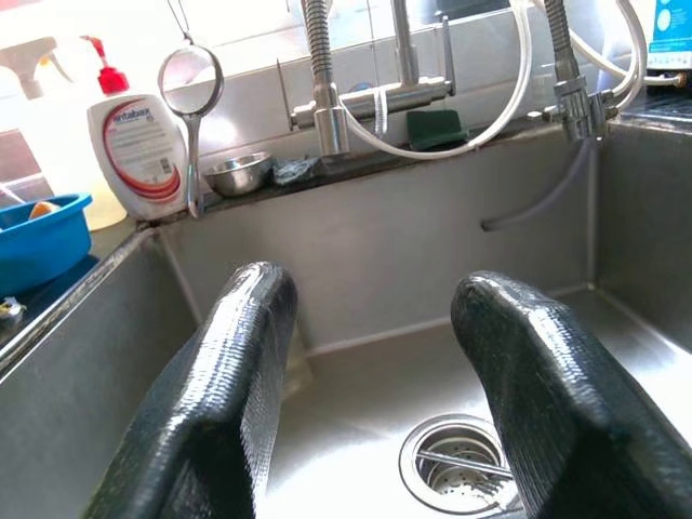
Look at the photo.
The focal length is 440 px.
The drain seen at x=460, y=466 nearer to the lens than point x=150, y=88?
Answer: yep
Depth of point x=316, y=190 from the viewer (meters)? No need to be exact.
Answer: 0.51
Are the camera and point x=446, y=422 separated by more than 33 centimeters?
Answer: yep
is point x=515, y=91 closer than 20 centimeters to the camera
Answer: nope
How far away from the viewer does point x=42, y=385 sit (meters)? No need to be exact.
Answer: 0.27
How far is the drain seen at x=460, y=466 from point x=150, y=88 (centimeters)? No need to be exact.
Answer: 51
